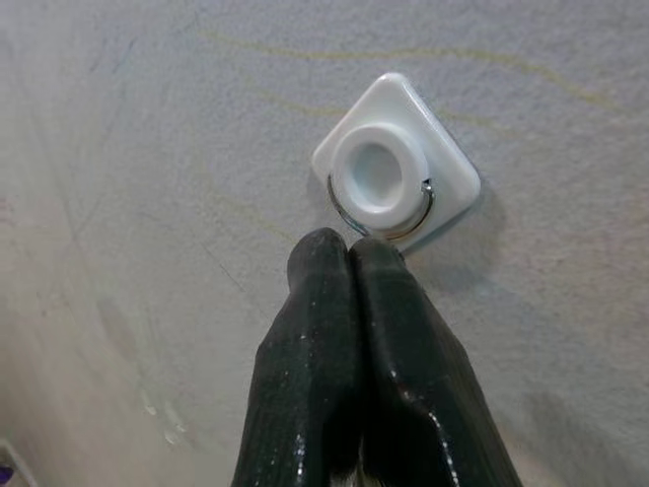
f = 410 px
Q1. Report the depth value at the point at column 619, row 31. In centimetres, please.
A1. 8.7 centimetres.

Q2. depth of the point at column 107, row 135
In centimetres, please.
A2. 24.4 centimetres.

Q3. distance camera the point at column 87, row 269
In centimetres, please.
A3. 34.1 centimetres.

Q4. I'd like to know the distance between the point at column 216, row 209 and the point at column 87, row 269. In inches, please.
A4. 8.2 inches.

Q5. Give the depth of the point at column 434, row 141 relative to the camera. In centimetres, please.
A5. 11.5 centimetres.

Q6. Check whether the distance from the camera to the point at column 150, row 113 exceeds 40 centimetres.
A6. No.

